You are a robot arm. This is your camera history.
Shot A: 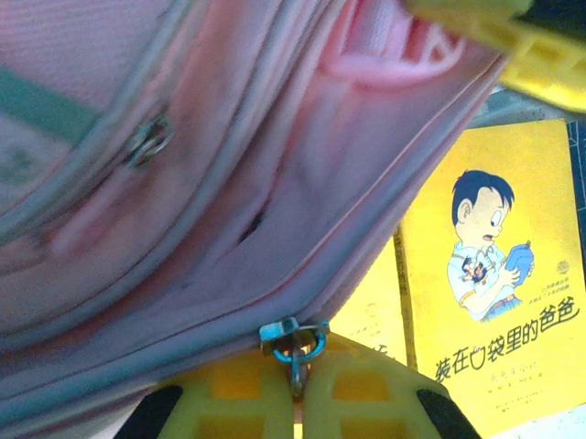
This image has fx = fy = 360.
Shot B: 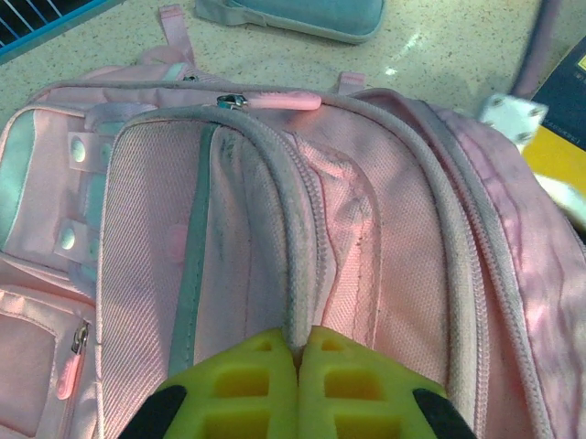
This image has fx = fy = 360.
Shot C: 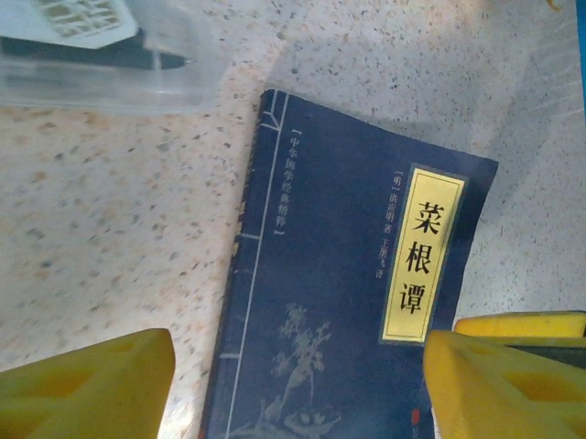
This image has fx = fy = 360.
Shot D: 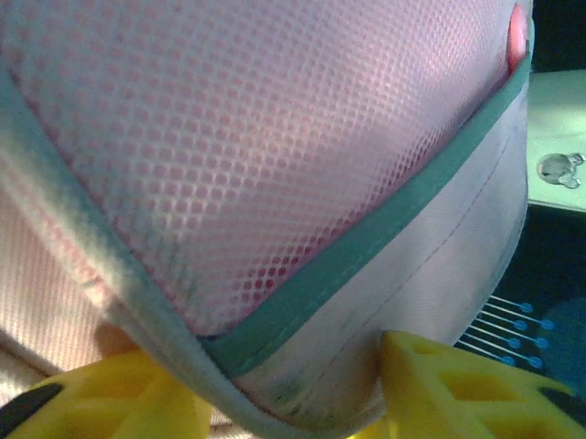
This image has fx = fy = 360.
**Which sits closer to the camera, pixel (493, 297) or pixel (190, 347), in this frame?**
pixel (190, 347)

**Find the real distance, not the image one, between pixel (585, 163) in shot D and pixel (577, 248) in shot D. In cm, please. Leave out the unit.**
43.4

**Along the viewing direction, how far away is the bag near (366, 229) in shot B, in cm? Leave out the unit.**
10.7

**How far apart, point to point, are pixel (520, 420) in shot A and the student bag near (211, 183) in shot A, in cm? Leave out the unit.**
28.4

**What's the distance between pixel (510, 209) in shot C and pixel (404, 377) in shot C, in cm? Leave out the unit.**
17.9

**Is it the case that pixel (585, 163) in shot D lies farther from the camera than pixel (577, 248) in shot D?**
no

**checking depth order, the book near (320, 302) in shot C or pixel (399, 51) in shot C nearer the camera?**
book near (320, 302) in shot C

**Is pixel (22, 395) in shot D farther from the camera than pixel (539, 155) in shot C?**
no

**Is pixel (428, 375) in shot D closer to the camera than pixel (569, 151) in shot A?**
yes

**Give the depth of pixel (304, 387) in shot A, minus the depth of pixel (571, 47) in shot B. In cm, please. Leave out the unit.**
-33.7

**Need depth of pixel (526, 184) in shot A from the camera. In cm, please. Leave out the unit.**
24.3

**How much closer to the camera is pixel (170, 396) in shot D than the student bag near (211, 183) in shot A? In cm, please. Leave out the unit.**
3.9

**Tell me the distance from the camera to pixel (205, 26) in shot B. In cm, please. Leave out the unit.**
41.1

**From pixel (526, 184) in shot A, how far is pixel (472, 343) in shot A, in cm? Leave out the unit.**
11.5

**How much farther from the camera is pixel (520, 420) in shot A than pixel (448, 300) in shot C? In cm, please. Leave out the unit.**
4.9

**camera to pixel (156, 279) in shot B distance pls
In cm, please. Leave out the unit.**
12.1

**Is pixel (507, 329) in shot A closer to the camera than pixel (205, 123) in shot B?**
no

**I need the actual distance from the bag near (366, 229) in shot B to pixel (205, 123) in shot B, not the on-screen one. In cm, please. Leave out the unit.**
6.0

